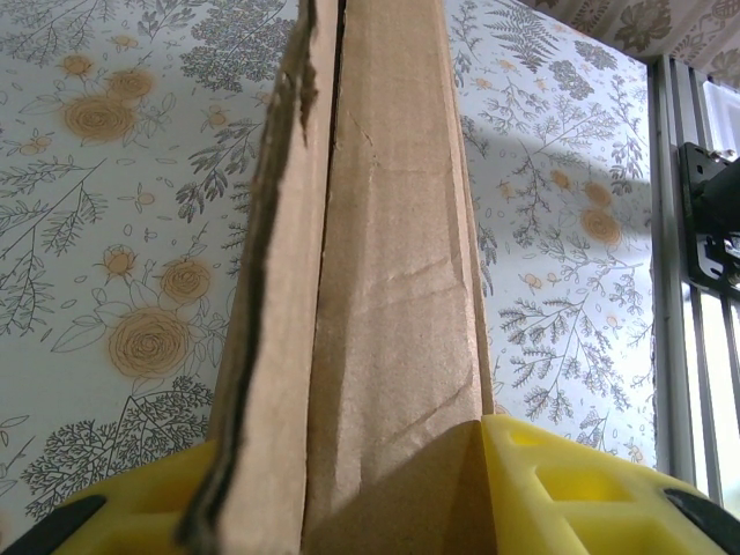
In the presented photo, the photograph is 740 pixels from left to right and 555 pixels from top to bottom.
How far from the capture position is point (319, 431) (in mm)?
81

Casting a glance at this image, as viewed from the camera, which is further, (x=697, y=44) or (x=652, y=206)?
(x=697, y=44)

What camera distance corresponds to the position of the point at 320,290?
0.315ft

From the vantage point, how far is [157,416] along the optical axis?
0.727ft

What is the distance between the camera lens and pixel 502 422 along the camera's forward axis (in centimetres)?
8.6

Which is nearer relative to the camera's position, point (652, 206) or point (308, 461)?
point (308, 461)

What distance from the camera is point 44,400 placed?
0.212 meters

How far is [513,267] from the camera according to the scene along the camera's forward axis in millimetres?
338

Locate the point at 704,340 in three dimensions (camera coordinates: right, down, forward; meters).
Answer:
(0.263, 0.049, 0.354)

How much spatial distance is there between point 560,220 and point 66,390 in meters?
0.364

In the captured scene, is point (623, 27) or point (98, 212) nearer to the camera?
point (98, 212)

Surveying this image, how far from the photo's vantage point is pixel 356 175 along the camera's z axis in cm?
11.3

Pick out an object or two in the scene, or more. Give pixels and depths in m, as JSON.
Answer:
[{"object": "metal rail", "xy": [682, 290], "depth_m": 0.378}]

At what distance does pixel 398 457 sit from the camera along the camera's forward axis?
0.081m

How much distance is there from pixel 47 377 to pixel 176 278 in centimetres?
7.9

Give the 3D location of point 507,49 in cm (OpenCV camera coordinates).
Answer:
(15.2, -26.2, 51.1)

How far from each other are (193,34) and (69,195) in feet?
0.632

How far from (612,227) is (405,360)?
0.372m
